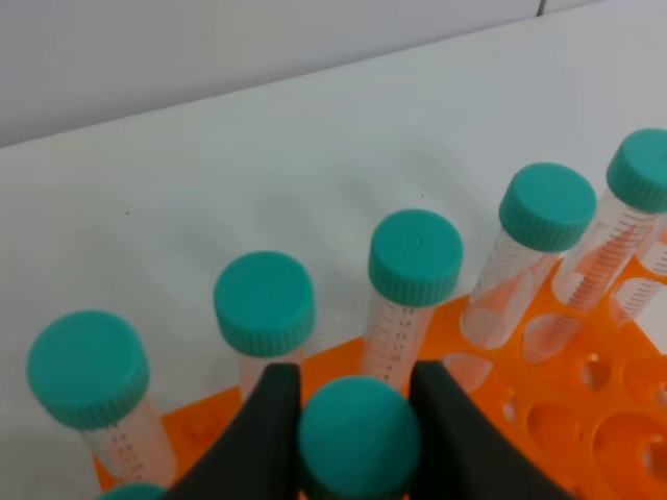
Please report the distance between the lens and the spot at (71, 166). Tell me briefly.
Roughly 11.4 in from the viewpoint.
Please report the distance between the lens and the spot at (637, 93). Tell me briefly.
Roughly 13.5 in from the viewpoint.
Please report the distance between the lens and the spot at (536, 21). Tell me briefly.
Roughly 14.7 in from the viewpoint.
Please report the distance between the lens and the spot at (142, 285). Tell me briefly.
Roughly 10.0 in from the viewpoint.
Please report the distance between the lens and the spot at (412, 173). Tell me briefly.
Roughly 11.8 in from the viewpoint.
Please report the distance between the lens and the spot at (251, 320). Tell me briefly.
Roughly 4.9 in from the viewpoint.
